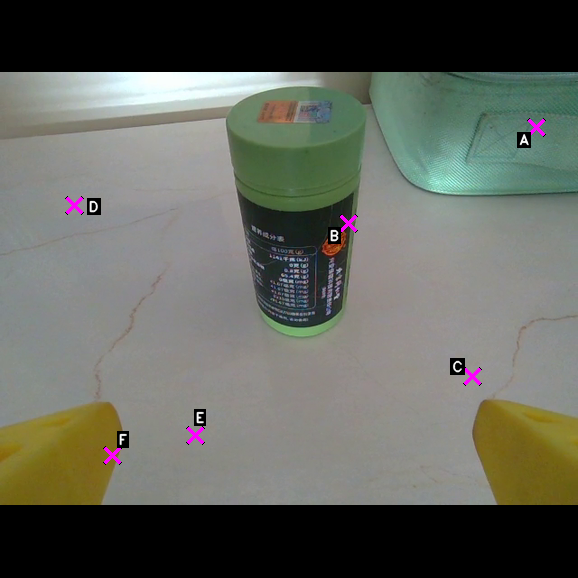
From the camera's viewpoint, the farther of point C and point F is point C.
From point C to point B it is 9.8 centimetres.
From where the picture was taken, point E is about 15.6 centimetres away.
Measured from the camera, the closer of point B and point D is point B.
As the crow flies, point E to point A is 26.3 centimetres.
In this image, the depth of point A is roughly 21.8 centimetres.
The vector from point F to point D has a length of 24.5 centimetres.
